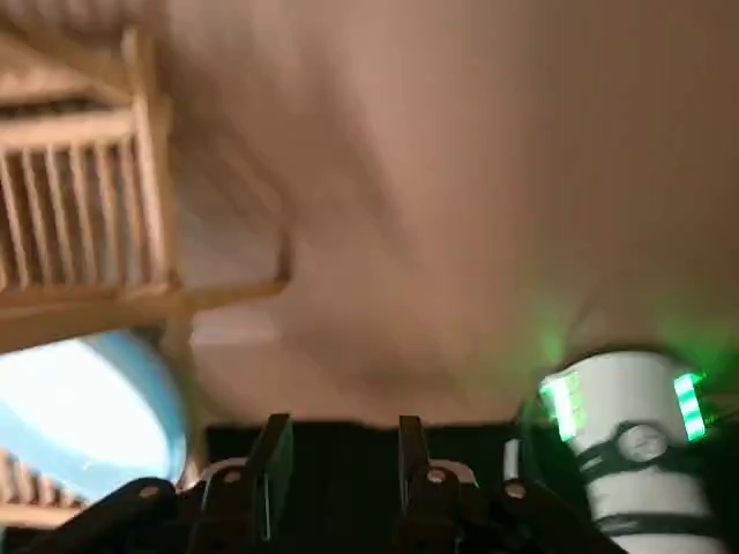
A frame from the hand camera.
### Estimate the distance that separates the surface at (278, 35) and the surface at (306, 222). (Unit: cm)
around 18.0 cm

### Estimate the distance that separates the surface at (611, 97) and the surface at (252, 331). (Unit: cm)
around 50.5 cm

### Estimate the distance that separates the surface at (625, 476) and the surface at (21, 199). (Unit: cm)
around 65.1 cm

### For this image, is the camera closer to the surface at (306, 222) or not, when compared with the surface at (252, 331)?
yes

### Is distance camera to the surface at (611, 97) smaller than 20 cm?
no

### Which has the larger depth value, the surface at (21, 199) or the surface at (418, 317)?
the surface at (418, 317)

